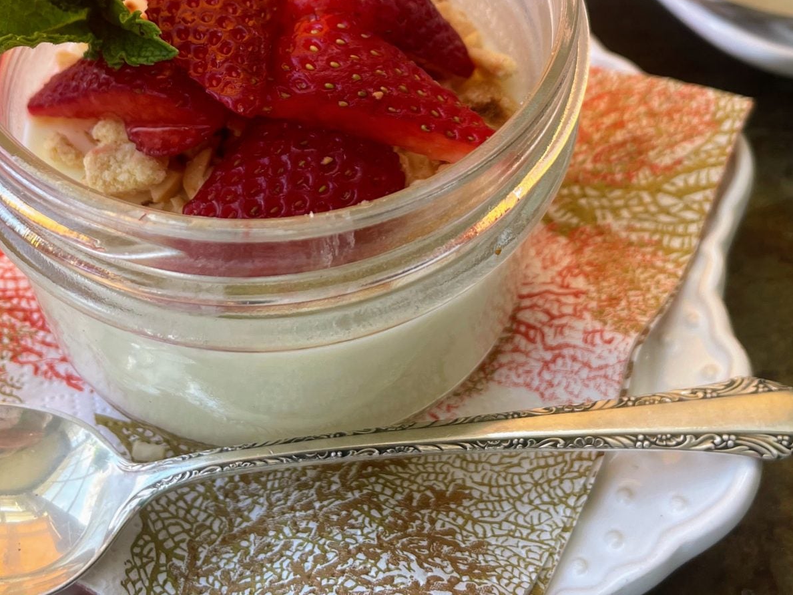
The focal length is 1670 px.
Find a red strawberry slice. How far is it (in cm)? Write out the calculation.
Location: (368, 91)
Edges: (278, 49), (482, 140)
Size in the image = sqrt((482 - 278)**2 + (140 - 49)**2) = 223 px
Actual size ~ 3.0 cm
Distance = focal length * actual size / size in the image = 1670 * 3.0 / 223 = 22.5 cm
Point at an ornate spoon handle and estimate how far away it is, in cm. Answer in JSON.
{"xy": [551, 427], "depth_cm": 23.2}
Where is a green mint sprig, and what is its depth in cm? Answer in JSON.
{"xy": [38, 9], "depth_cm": 22.2}
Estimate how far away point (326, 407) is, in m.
0.233
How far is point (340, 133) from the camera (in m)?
0.227
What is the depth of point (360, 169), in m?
0.223
